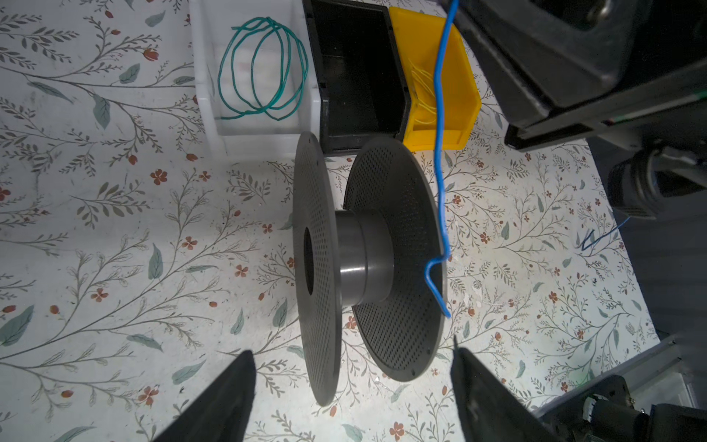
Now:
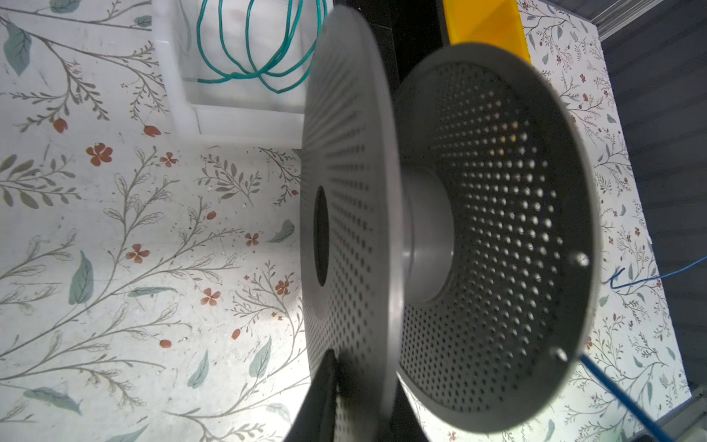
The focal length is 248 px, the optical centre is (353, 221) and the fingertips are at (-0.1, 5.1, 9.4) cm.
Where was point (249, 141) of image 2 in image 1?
[260, 158]
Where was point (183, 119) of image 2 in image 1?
[216, 147]
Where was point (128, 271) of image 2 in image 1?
[184, 255]
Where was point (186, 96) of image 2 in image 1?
[217, 132]
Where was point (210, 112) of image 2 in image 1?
[233, 140]
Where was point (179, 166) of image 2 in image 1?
[212, 180]
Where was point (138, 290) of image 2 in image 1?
[192, 268]
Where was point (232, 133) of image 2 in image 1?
[248, 153]
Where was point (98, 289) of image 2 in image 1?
[166, 268]
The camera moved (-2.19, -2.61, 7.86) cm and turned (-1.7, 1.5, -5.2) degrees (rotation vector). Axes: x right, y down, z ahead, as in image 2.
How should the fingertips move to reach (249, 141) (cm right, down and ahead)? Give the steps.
Match in image 1: (260, 158)
Lens distortion: small
With the camera's turn undone = (260, 158) rotated by (1.7, -1.5, 5.2) degrees = (258, 141)
Shift in x = 258 − 249 = 9 px, too small to triangulate
Estimated depth ≈ 20.8 cm
Right of the camera ≈ -8.8 cm
Down from the camera ≈ -6.2 cm
Offset = (right, down, depth) − fingertips = (-8.8, -6.2, 20.8) − (-0.1, 5.1, 9.4) = (-8.7, -11.3, 11.4) cm
Between the fingers? no
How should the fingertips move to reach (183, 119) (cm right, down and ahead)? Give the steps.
Match in image 1: (216, 147)
Lens distortion: small
With the camera's turn undone = (216, 147) rotated by (1.7, -1.5, 5.2) degrees = (214, 125)
Shift in x = 214 − 183 = 31 px
Pixels from centre = 214 − 353 = -139 px
Depth = (focal length × move right − pixels from centre × move ahead) ÷ shift = (248 × (-2.19) − (-139) × 7.86) ÷ 31 = (-543.12 − (-1092.54)) ÷ 31 = 549.42 ÷ 31 = 17.7 cm
Right of the camera ≈ -12.2 cm
Down from the camera ≈ -6.7 cm
Offset = (right, down, depth) − fingertips = (-12.2, -6.7, 17.7) − (-0.1, 5.1, 9.4) = (-12.1, -11.8, 8.3) cm
Between the fingers? no
